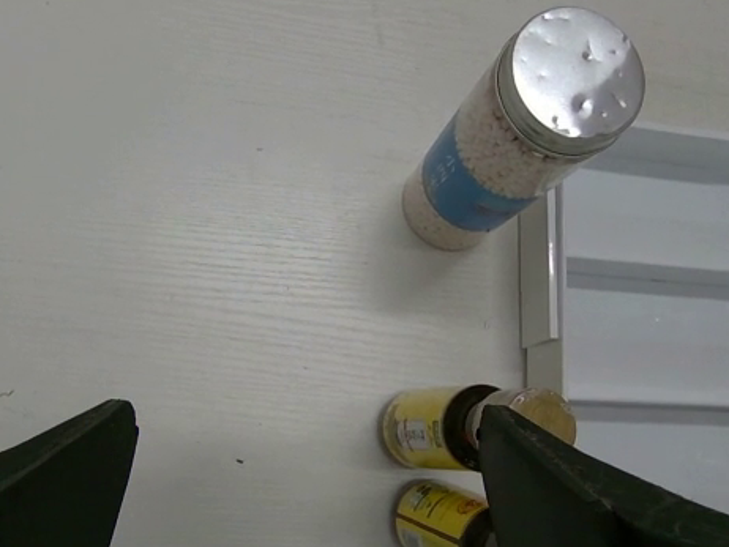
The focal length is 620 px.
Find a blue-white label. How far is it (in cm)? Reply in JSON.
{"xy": [458, 199], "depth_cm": 31.4}
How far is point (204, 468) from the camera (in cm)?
34.0
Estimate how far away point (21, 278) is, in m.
0.34
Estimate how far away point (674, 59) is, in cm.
42.4
